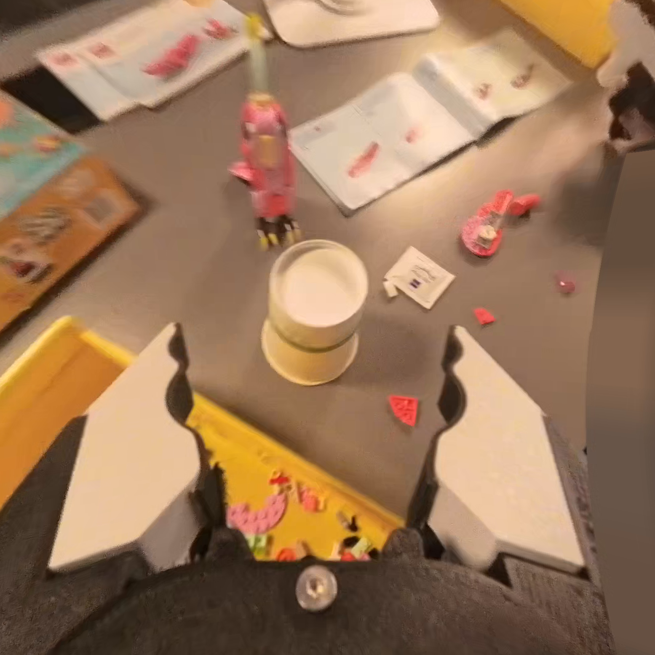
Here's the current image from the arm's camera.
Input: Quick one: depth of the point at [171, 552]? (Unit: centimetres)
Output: About 6.0 centimetres.
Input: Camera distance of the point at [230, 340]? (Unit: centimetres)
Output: About 31.3 centimetres.
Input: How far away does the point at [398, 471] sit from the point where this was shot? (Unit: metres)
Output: About 0.284 metres.
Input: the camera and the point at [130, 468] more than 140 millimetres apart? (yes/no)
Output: No.
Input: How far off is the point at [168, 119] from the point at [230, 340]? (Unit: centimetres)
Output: About 27.7 centimetres.
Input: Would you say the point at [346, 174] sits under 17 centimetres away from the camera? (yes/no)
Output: No.
